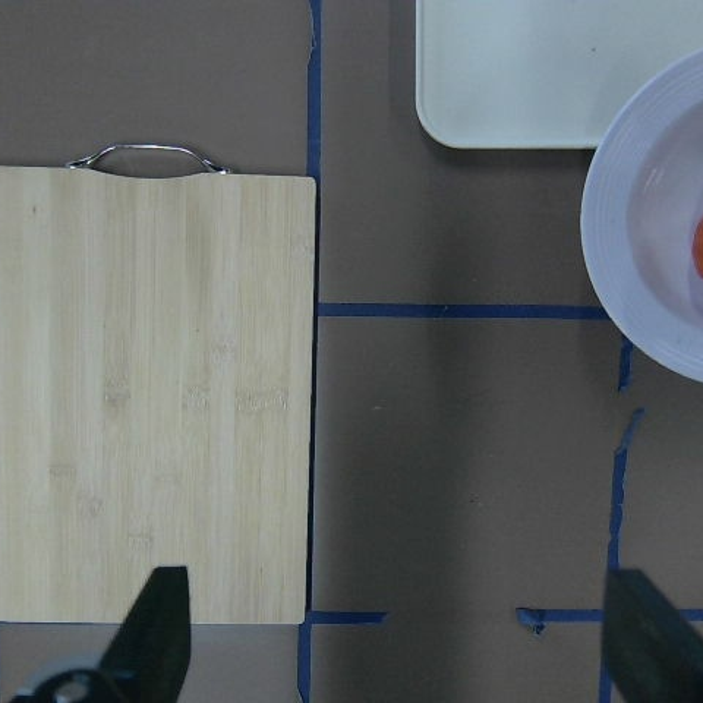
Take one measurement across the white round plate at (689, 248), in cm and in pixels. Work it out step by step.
True span ≈ 20.3 cm
Edges: (689, 56), (689, 377)
Span in pixels = 377 − 56 = 321 px
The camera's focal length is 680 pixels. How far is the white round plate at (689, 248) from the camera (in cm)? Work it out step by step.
Distance from the camera = focal length × true span / span in pixels = 680 × 20.3 / 321 = 43.0 cm
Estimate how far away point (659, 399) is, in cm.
51.9
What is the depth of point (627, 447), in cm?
52.2
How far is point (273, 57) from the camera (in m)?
0.488
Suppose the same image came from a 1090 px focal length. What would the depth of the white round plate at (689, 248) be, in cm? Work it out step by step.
Distance from the camera = focal length × true span / span in pixels = 1090 × 20.3 / 321 = 68.9 cm
